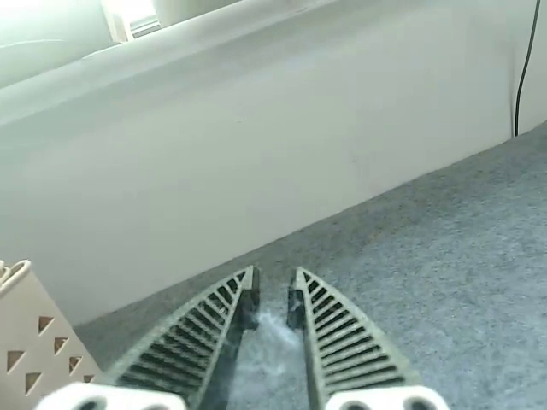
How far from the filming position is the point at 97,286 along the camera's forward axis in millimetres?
469

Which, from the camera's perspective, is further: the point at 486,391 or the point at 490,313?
the point at 490,313

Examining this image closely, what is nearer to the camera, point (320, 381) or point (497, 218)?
point (320, 381)

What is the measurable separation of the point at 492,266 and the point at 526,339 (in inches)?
3.29

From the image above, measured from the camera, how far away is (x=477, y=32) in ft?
1.60

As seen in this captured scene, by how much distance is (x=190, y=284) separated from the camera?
478 millimetres

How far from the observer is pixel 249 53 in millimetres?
428

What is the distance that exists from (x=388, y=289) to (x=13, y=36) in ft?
1.34

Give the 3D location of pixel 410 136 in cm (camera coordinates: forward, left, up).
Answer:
(50.8, -16.7, 9.1)

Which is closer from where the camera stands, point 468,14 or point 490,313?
point 490,313

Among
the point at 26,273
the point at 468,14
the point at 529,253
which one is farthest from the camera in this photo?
the point at 468,14

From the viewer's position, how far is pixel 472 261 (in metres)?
0.34

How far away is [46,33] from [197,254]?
279 millimetres

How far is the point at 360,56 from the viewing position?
460mm

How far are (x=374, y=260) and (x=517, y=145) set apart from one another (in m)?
0.29

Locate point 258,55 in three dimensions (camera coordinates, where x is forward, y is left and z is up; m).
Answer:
(0.431, 0.028, 0.167)

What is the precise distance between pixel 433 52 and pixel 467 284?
12.04 inches

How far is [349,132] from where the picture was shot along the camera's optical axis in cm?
48.6

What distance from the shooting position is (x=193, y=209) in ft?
1.54

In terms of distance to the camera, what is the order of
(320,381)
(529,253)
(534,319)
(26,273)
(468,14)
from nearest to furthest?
(320,381) → (26,273) → (534,319) → (529,253) → (468,14)

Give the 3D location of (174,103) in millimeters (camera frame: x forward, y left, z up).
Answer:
(425, 120, 112)

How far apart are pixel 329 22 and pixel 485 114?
10.00 inches

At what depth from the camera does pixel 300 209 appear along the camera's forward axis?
19.76 inches
